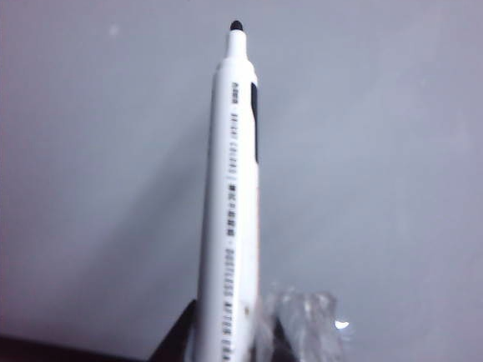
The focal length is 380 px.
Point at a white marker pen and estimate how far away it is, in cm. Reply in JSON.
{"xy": [231, 203], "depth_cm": 9.8}
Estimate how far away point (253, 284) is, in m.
0.094
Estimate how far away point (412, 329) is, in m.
0.371
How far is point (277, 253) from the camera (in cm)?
36.4
